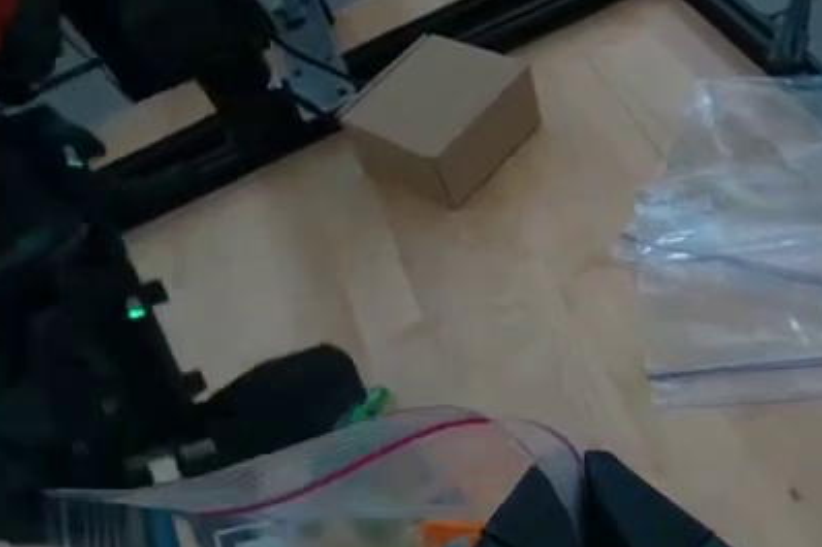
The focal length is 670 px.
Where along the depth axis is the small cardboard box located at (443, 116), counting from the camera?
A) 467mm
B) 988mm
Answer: A
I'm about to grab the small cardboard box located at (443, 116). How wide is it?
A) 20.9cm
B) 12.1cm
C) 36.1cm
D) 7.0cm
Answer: B
